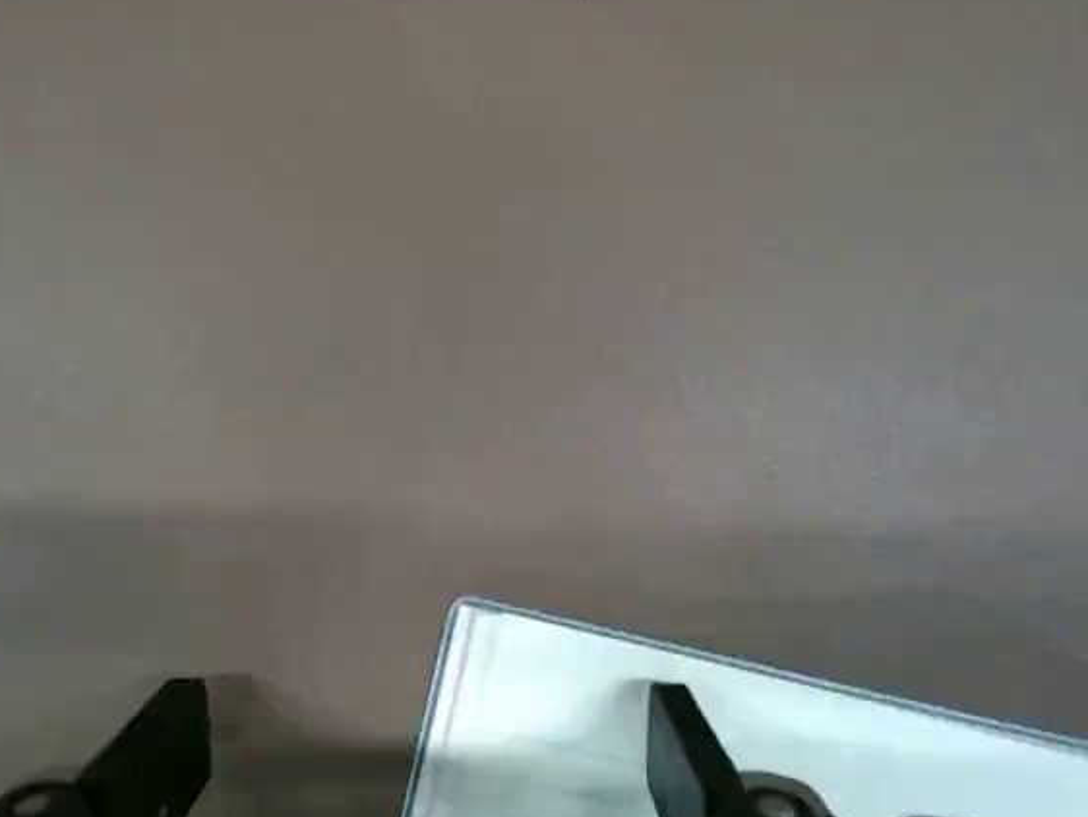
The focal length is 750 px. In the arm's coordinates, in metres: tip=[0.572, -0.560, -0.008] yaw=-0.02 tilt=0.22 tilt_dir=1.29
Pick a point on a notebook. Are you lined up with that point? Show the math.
Notebook: pixel (527, 810)
Spot straight below the gripper: (432, 691)
Gap right in the picture ≈ 0.019 m
Gap up in the picture ≈ -0.021 m
Picture right, in the arm's axes = (cos(yaw), sin(yaw)) = (cos(-0.02), sin(-0.02)) = (1.000, -0.020)
Picture up, in the arm's axes = (-sin(yaw), cos(yaw)) = (0.020, 1.000)
Move = gap right × picture right + gap up × picture up = 0.019 × (1.000, -0.020) + (-0.021) × (0.020, 1.000) = (0.019, -0.021) m
Goal = tip + move = (0.572, -0.560) + (0.019, -0.021) = (0.591, -0.581) m
Length of the move = √(0.019² + (-0.021)²) = 0.028 m
Lined up (within 0.02 m)? 0.028 ≥ 0.02, so no
